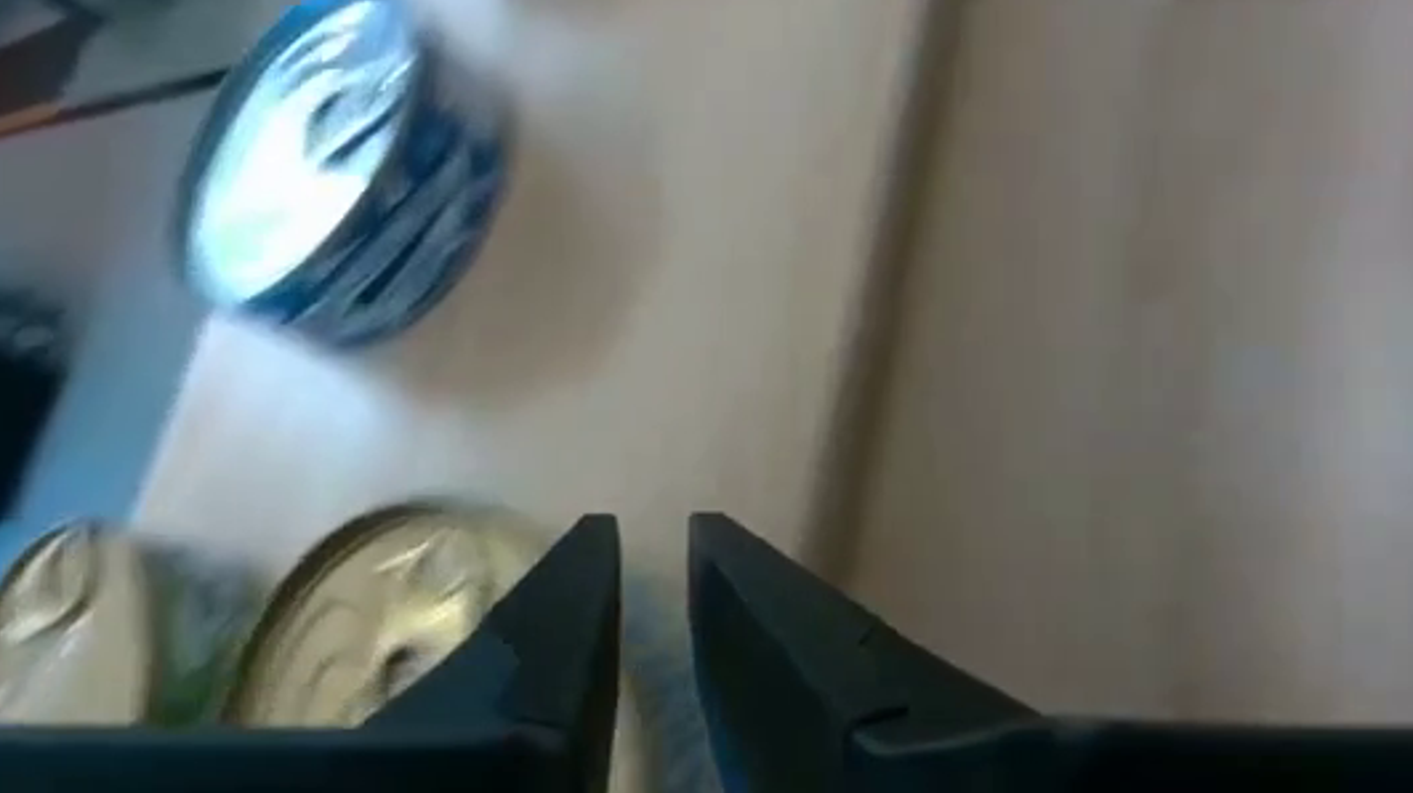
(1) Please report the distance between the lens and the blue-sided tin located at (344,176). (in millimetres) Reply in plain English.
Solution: The camera sees the blue-sided tin located at (344,176) at a depth of 181 mm.
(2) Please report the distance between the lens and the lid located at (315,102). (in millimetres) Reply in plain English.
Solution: The camera sees the lid located at (315,102) at a depth of 196 mm.
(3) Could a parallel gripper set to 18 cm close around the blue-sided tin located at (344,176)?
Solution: yes
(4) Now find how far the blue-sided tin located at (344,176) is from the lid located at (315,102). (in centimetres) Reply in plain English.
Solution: Going straight from the lid located at (315,102) to the blue-sided tin located at (344,176) covers 2.8 cm.
